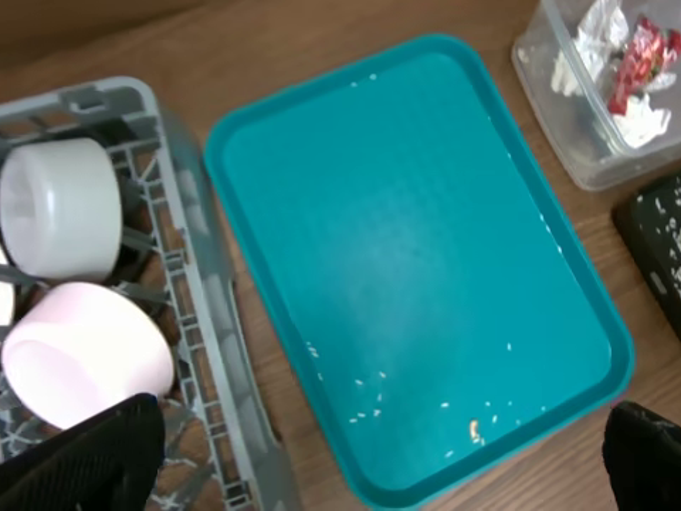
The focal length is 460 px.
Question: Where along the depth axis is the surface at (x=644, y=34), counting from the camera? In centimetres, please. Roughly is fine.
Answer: 44 cm

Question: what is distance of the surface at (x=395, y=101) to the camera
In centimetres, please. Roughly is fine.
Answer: 48 cm

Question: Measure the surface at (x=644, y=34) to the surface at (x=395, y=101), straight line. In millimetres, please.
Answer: 267 mm

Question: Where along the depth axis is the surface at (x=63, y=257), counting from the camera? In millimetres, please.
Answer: 360 mm

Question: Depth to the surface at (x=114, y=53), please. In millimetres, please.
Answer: 498 mm

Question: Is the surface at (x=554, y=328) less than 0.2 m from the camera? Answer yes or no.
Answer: no

